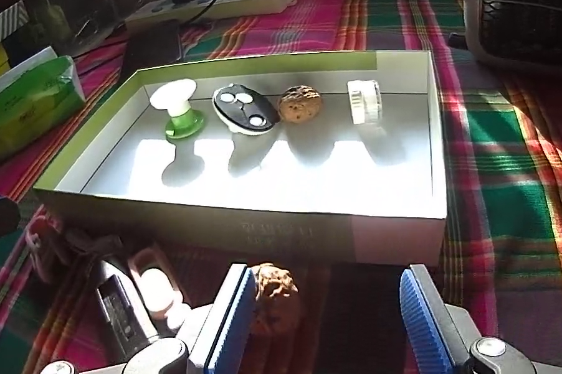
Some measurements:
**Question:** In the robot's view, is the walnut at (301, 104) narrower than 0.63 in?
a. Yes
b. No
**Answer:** b.

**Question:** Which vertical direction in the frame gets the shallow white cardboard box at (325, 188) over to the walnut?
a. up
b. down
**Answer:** a.

